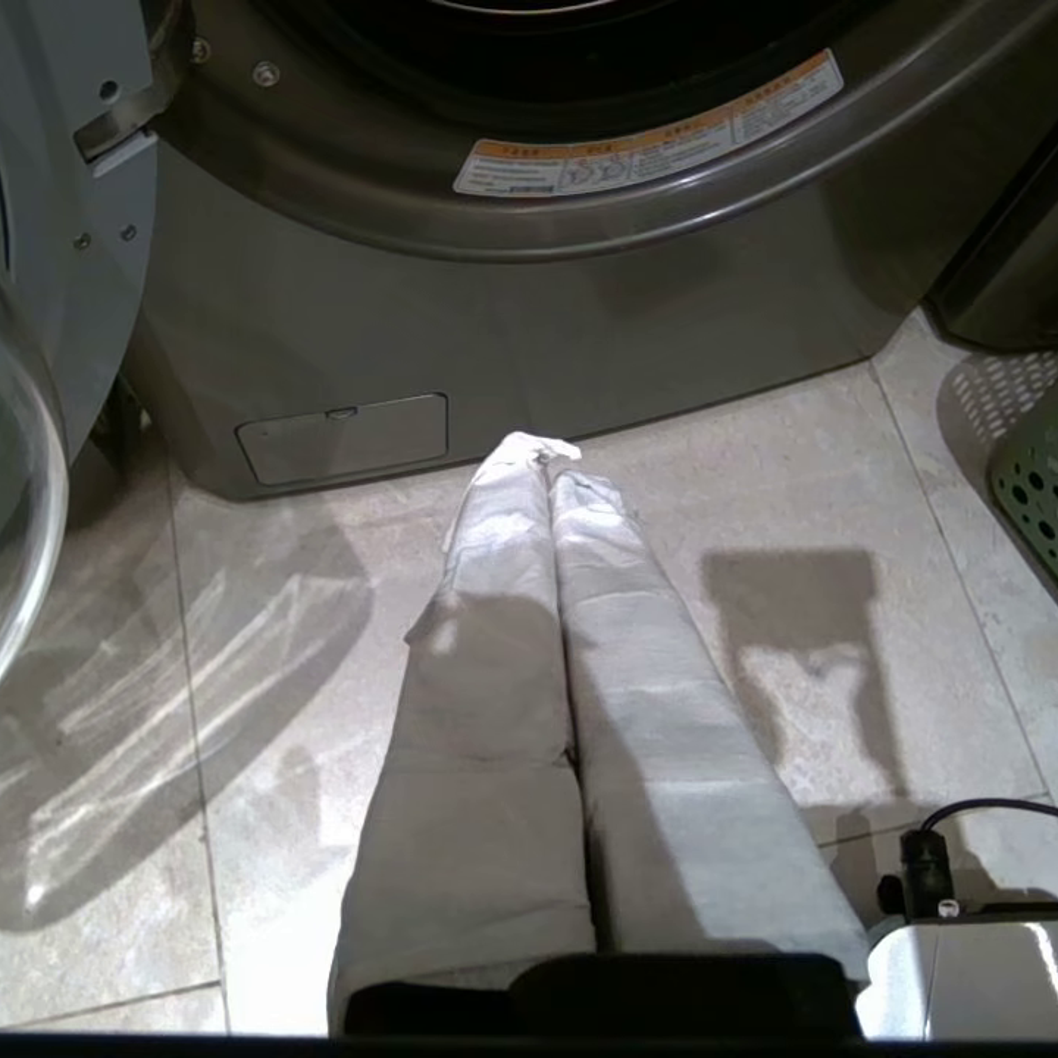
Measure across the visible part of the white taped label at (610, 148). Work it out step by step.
Physical span ≈ 23.7 cm
Opposite edges: (454, 189), (841, 88)
Span in the image = √((841 − 454)² + (189 − 88)²) = 400 px
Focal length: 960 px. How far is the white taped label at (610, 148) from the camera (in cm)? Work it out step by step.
Distance from the camera = focal length × physical span / span in the image = 960 × 23.7 / 400 = 56.9 cm
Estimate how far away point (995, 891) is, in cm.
72.0
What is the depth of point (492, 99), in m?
0.514
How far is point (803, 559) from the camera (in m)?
0.821
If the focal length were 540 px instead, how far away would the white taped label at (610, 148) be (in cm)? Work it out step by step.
Distance from the camera = focal length × physical span / span in the image = 540 × 23.7 / 400 = 32.0 cm
